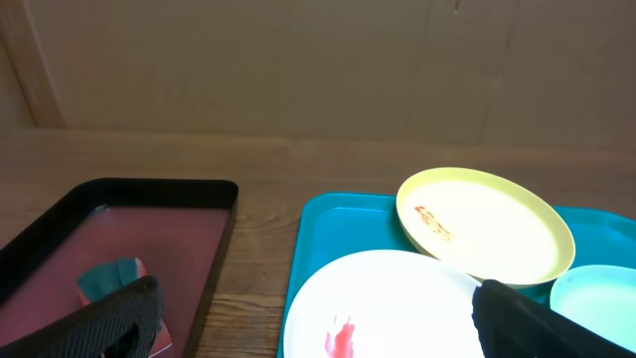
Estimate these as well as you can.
To get to the yellow-green plate at <478, 223> in this view, which way must the tray at <350, 222> slide, left or right?
right

what side of the white plate at <388, 296> is the gripper on, horizontally speaking, in this image?
left

Should the gripper go down or up in the frame to widen its gap from the white plate at <388, 296>?
up

Down or up: in the picture, where is the white plate at <388, 296> compared with the tray at <350, 222>?
down

Vertically in the frame, which direction is the yellow-green plate at <478, 223> from the white plate at <388, 296>: down or up?
up

